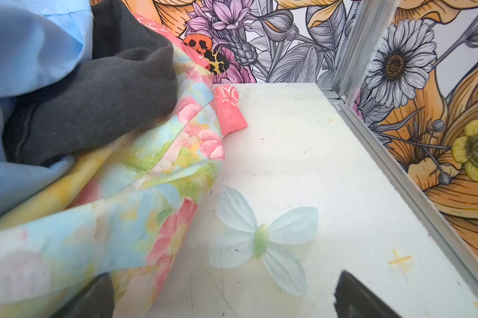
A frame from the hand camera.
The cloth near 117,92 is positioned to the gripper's left.
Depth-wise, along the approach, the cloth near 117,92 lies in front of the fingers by 4 inches.
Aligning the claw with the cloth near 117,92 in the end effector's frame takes 3 inches to the left and 2 inches up.
